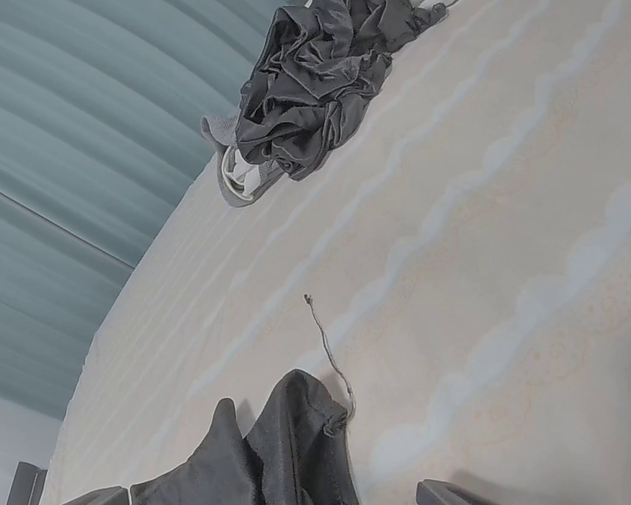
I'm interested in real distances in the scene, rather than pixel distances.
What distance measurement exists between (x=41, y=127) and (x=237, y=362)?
65.79 inches

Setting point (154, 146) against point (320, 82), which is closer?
point (320, 82)

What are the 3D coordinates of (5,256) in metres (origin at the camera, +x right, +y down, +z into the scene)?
(-1.695, -0.089, 1.266)

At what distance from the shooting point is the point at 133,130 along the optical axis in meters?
1.337

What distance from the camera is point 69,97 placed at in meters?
1.154

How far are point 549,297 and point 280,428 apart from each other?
129mm

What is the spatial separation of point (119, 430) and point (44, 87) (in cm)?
158.5

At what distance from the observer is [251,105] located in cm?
35.3

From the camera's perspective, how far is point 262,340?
224 mm

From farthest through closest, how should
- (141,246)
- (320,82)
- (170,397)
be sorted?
(141,246) > (320,82) > (170,397)

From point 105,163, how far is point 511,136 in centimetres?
165.9

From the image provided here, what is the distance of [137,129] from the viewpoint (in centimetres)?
134.2

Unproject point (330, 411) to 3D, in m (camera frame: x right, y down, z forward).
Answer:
(0.009, 0.075, 0.139)

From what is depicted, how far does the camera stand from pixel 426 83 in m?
0.280

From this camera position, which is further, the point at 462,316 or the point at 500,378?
the point at 462,316

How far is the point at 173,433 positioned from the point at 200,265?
0.272 m

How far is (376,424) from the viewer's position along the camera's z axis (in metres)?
0.124

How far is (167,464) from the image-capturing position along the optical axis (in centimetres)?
21.2

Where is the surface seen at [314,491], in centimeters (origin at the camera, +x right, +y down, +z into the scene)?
(0.3, 10.5, 11.5)

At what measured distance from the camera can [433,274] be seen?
0.154m

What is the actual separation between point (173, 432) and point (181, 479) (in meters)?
0.084

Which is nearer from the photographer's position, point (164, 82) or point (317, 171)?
point (317, 171)

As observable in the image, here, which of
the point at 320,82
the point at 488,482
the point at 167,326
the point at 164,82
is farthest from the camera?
the point at 164,82
